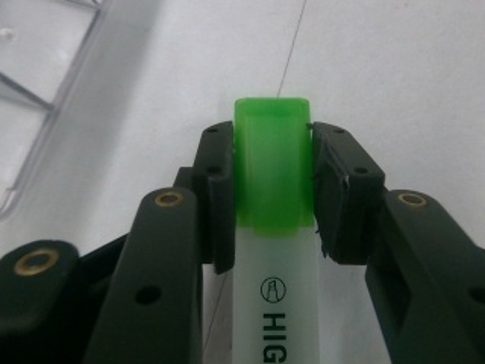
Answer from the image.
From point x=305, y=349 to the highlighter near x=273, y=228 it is three centimetres.
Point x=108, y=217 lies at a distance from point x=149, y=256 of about six centimetres.
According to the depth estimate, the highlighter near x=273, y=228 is nine centimetres from the camera.
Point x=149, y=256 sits six centimetres from the camera.
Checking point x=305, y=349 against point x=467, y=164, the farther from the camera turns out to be point x=467, y=164.
